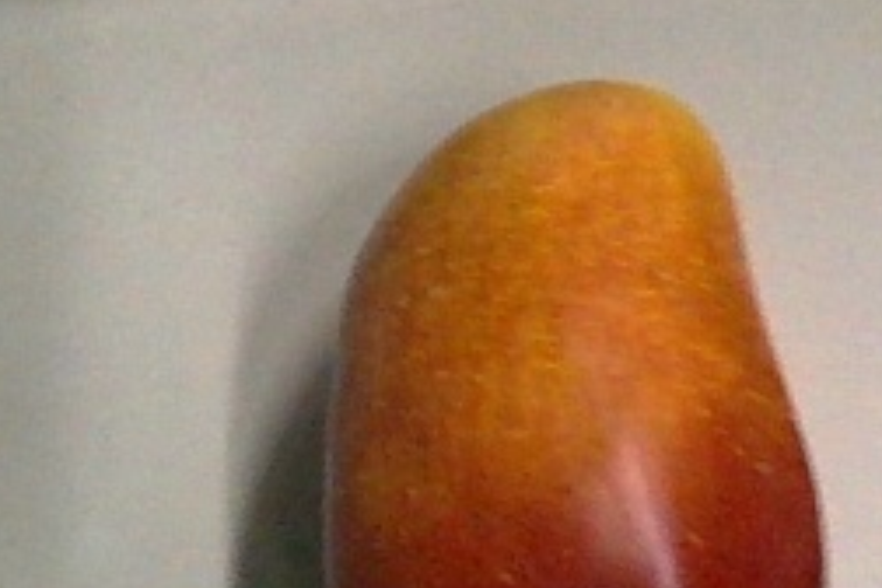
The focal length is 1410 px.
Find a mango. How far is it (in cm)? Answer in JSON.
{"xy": [572, 551], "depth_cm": 14.2}
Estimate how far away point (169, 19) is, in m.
0.24
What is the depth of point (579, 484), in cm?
14.5
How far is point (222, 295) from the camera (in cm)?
22.3
